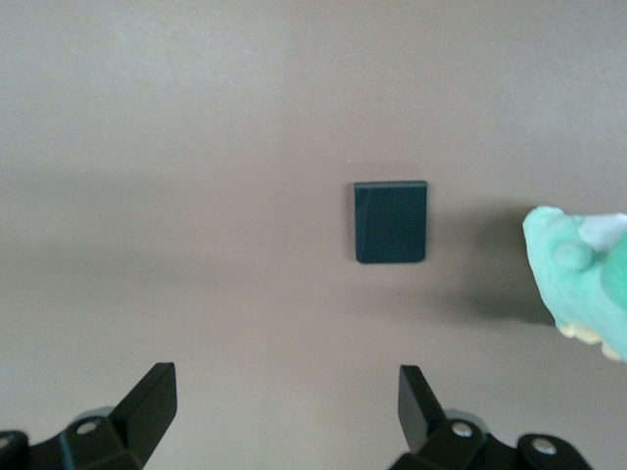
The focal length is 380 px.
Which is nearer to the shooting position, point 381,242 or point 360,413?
point 381,242

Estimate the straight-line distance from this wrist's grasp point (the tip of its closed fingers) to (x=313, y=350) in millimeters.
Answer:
293

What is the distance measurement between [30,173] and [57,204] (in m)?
0.042

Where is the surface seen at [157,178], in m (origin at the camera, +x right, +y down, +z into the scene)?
(-0.171, -0.062, 0.407)

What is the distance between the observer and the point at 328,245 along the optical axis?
0.410 meters

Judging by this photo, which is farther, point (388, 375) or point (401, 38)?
point (388, 375)

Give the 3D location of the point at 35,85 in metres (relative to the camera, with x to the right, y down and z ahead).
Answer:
(-0.292, -0.157, 0.391)

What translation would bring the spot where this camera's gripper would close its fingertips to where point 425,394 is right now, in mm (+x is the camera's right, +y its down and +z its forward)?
(47, -8, -40)

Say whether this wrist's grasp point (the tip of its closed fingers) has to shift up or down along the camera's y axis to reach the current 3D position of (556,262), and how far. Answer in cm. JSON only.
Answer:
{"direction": "up", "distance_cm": 3.7}

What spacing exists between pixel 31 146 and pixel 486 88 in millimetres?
475

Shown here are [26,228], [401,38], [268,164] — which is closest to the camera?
[401,38]

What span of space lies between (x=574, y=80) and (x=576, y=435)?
1.304ft

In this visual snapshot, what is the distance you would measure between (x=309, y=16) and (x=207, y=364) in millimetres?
403

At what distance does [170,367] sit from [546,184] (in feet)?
1.227

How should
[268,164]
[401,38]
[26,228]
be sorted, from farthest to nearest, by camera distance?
[26,228]
[268,164]
[401,38]

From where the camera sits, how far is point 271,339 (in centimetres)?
44.8

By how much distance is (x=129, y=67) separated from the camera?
378 mm

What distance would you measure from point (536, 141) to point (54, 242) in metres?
0.533

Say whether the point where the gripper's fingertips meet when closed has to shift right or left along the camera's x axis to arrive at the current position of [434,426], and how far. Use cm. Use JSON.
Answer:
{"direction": "right", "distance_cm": 4.6}

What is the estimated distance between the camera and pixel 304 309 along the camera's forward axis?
43.4cm

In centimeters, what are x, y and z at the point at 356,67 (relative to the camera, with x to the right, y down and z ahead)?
(3.8, -16.1, 35.8)

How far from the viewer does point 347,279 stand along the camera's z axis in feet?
1.376

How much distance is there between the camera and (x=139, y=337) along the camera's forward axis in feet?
1.526

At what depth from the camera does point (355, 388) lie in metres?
0.456

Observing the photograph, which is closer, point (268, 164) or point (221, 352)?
point (268, 164)

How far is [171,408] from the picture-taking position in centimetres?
14.8

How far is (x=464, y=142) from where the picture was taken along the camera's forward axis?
1.207ft
